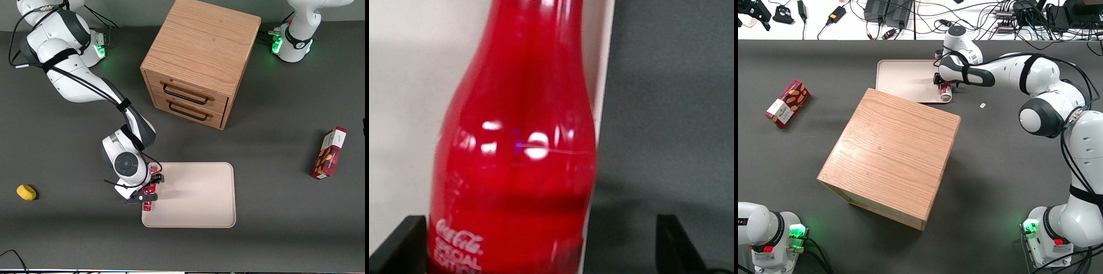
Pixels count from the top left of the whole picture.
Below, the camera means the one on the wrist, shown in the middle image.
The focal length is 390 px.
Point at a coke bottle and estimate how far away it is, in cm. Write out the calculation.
Position in the image: (527, 100)
Opposite edges: (448, 106), (593, 120)
Size in pixels = sqrt((593 - 448)^2 + (120 - 106)^2) = 146 px
True size ≈ 4.4 cm
Distance = focal length * true size / size in pixels = 390 * 4.4 / 146 = 11.8 cm
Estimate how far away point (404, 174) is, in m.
0.165
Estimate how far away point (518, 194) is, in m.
0.106
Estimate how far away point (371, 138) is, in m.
0.163
